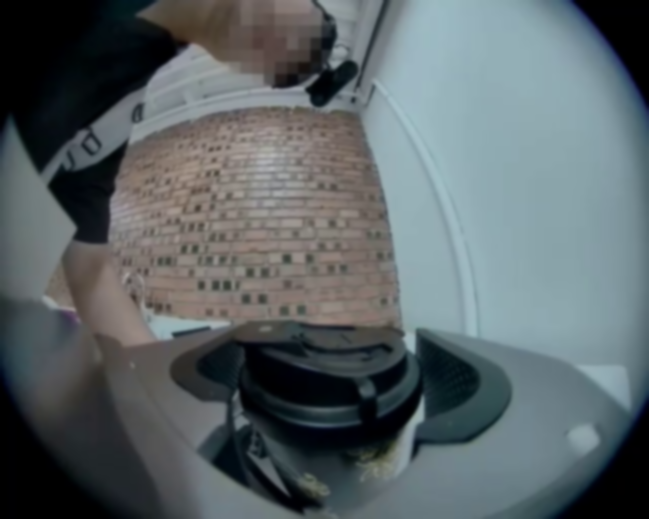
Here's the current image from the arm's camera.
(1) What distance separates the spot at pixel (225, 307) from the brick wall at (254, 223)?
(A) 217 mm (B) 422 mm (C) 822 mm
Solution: (B) 422 mm
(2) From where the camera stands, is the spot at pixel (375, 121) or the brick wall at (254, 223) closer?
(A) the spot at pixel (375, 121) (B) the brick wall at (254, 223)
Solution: (B) the brick wall at (254, 223)
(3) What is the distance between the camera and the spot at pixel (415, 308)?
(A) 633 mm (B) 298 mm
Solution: (A) 633 mm
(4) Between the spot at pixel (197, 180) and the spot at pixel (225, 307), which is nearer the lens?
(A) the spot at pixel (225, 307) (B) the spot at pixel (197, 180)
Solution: (A) the spot at pixel (225, 307)
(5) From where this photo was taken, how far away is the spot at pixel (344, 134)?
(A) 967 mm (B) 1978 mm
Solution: (A) 967 mm
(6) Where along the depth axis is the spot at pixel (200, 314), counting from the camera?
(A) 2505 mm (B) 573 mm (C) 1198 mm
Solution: (B) 573 mm
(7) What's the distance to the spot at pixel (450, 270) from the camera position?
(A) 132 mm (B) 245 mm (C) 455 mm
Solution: (C) 455 mm
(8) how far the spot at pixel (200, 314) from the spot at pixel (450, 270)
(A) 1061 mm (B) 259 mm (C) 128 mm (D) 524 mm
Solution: (A) 1061 mm
